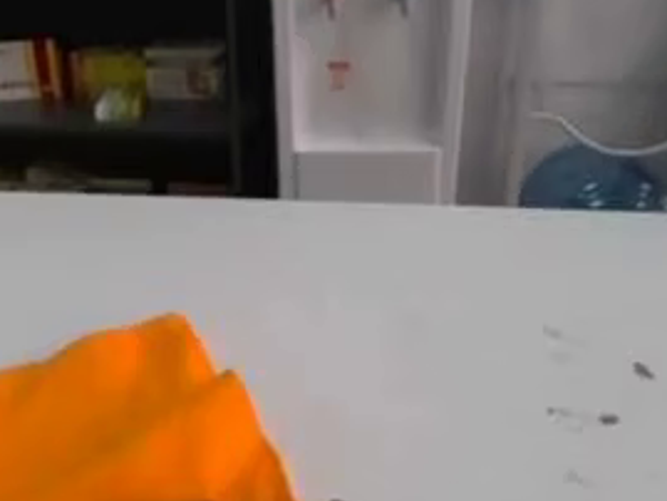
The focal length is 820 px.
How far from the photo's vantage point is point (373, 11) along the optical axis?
1281 mm

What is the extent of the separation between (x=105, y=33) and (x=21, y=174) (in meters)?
0.38

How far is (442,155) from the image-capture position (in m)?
1.37

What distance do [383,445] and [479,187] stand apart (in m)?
1.54

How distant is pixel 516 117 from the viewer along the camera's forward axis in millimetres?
1654

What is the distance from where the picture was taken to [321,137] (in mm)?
1386

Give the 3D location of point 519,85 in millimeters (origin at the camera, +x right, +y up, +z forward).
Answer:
(340, 302, 1625)

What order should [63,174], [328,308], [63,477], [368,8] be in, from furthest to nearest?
[63,174] > [368,8] > [328,308] > [63,477]

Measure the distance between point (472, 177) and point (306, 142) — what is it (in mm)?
490

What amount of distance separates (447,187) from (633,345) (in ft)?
3.61

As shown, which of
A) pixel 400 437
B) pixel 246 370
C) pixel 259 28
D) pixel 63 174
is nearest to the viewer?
pixel 400 437

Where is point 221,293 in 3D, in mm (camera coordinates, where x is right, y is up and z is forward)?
(-47, -18, 337)

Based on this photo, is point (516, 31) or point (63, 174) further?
point (63, 174)

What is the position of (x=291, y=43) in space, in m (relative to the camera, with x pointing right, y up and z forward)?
(-0.069, 0.316, 1.307)

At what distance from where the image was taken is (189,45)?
1600mm

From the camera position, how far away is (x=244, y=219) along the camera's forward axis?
39.6 cm

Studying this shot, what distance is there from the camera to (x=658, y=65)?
1623 millimetres

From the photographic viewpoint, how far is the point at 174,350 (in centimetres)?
29.0

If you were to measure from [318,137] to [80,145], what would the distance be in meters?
0.63

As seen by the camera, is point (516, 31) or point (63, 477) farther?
point (516, 31)

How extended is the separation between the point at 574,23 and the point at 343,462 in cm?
149.1

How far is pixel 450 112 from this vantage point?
1339 millimetres

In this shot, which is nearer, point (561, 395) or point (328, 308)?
point (561, 395)
